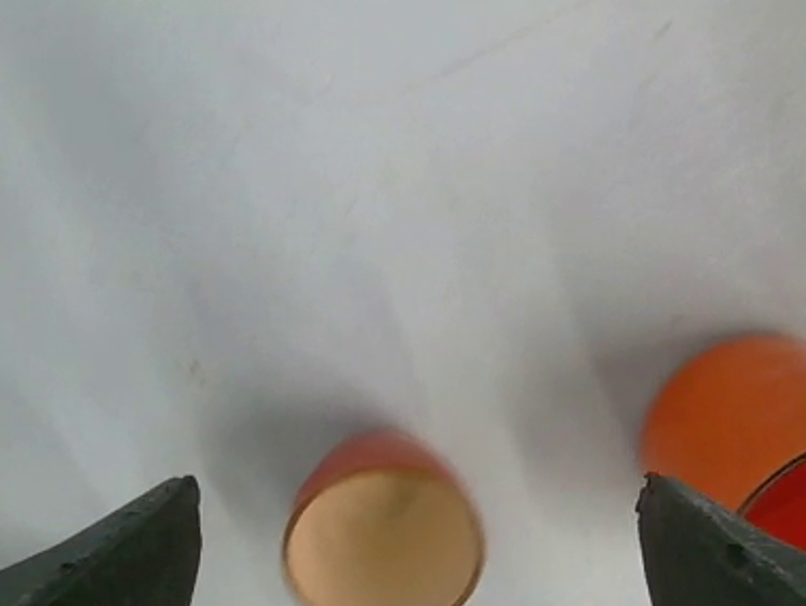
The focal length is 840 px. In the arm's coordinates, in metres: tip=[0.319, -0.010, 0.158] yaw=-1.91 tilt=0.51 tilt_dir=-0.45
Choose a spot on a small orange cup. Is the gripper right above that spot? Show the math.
Small orange cup: pixel (384, 551)
Where the gripper would land: (397, 292)
Offset right in the image ≈ -0.007 m
Offset up in the image ≈ -0.092 m
Image right, in the arm's axes = (cos(yaw), sin(yaw)) = (cos(-1.91), sin(-1.91)) = (-0.333, -0.943)
Image up, in the arm's axes = (-sin(yaw), cos(yaw)) = (0.943, -0.333)
Move = offset right * image right + offset up * image up = -0.007 * (-0.333, -0.943) + (-0.092) * (0.943, -0.333) = (-0.084, 0.037) m
Goal = tip + move = (0.319, -0.010) + (-0.084, 0.037) = (0.235, 0.027) m
Distance to move = sqrt((-0.084)^2 + 0.037^2) = 0.092 m
Lined up (within 0.02 m)? 0.092 >= 0.02, so no
